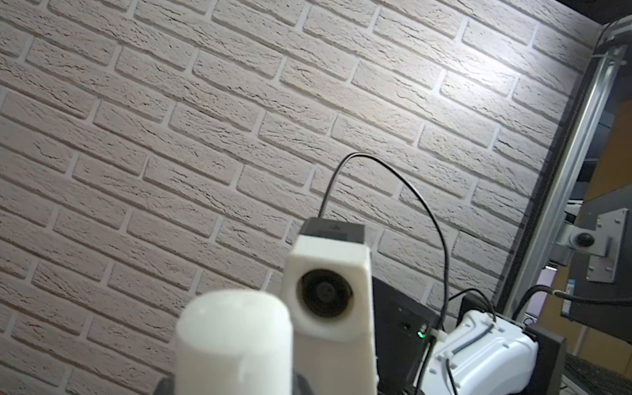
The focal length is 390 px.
**Question:** So how far away from us is point (x=161, y=14) in this picture (centimeters)? Round it. Say it as you would aloud.
**Answer:** Sixty-two centimetres

**Question:** Determine the distance from point (x=470, y=366) to point (x=221, y=392). (Unit: centimeters) Round it. Say it as you would aloud.
**Answer:** Thirty-eight centimetres

**Question:** Tell me how far it is between the white cylindrical stick located at (x=233, y=337) and point (x=435, y=255). (Unit: centimeters) Round it. Say it as you would aloud.
**Answer:** Seventy-three centimetres

